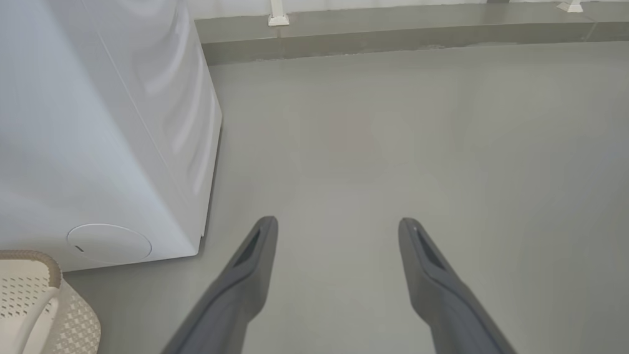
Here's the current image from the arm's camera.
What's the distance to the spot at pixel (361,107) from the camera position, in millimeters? 865
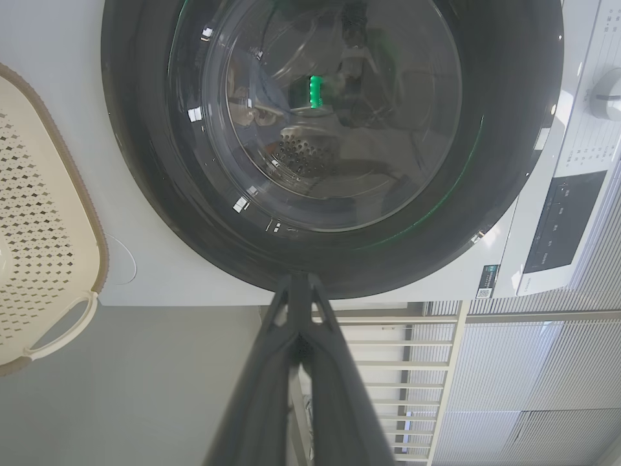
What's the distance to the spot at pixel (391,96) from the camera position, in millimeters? 402
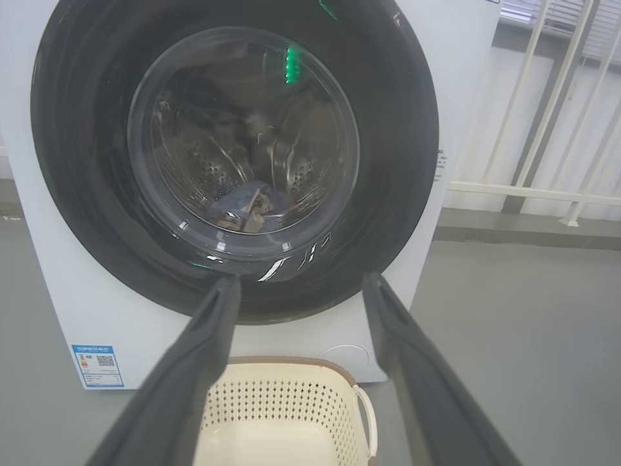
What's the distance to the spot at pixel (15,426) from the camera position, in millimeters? 507
